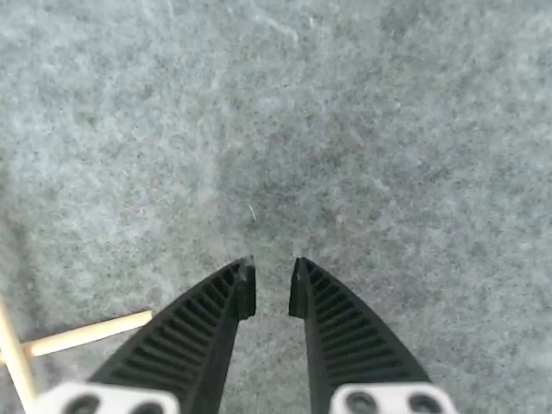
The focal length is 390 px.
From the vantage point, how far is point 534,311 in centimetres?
13.7

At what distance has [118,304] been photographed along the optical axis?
141 millimetres

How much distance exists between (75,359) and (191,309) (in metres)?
0.071

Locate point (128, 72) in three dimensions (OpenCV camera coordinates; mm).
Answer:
(-55, -47, 137)

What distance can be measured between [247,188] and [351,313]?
5.8cm

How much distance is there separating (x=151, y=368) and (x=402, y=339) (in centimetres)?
9.1

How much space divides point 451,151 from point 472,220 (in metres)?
0.025

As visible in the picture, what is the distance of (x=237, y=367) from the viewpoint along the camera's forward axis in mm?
141

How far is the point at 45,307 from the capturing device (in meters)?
0.143

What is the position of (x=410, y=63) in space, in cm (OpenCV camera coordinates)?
(4.3, -4.9, 13.4)

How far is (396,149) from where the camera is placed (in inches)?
5.32

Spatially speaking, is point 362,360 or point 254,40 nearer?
point 362,360

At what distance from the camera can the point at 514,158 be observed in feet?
0.443

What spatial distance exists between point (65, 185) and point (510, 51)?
16.3 centimetres

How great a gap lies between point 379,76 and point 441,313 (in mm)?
86

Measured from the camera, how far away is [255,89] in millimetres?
135

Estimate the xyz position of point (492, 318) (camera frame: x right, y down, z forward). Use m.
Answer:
(0.073, 0.039, 0.138)

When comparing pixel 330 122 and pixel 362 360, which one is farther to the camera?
pixel 330 122

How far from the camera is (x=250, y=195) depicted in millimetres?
137

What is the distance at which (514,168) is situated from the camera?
135 millimetres
